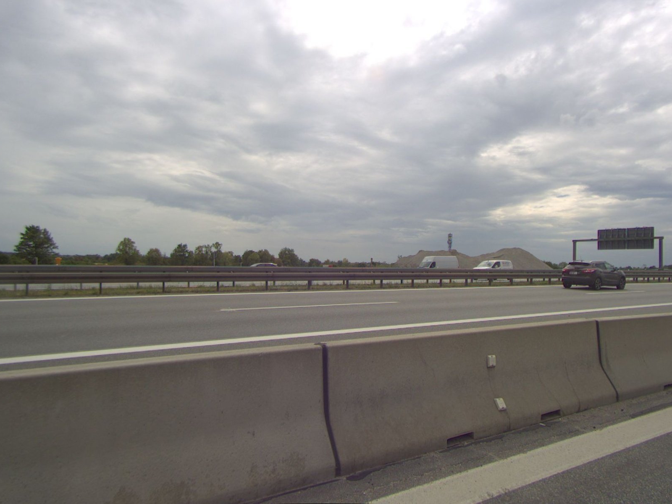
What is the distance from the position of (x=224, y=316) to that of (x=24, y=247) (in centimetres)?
7757

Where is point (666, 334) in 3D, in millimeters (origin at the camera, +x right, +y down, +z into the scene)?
(4370, 1041, 5547)

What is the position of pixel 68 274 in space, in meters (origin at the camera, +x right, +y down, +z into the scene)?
(-8.59, 0.71, 13.09)

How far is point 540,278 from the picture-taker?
22.1 m

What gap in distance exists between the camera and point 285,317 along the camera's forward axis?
9208 millimetres

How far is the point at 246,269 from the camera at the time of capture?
16.2 metres

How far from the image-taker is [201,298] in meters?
12.2

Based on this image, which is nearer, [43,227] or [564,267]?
[564,267]

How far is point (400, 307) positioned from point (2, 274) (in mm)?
11844

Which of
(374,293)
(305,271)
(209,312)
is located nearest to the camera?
(209,312)

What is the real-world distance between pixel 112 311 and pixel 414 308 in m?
7.67

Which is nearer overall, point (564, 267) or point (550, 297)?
point (550, 297)

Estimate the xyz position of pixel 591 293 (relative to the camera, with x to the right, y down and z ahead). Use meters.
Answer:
(11.11, 1.73, 18.17)

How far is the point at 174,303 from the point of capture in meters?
11.1

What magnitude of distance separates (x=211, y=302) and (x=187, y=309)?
1418 mm

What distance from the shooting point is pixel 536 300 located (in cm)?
1469

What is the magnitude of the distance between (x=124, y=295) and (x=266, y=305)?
15.7 ft

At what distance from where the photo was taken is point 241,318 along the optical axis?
906 cm

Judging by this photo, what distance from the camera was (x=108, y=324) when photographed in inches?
312

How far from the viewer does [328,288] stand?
55.0 feet

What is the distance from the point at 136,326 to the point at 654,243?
97.0 metres

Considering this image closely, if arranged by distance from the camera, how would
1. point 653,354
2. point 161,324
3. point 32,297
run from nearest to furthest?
point 653,354, point 161,324, point 32,297

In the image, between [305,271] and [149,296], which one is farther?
[305,271]
